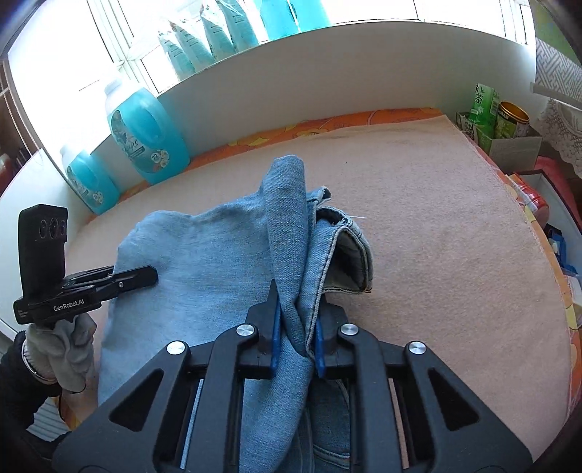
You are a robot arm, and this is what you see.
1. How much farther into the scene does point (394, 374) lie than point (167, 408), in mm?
Approx. 22 mm
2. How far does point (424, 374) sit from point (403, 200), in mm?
Approx. 196 mm
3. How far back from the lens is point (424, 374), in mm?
Approx. 52 mm
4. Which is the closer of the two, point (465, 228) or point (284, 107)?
Point (465, 228)
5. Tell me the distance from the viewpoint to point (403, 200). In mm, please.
Approx. 216 mm
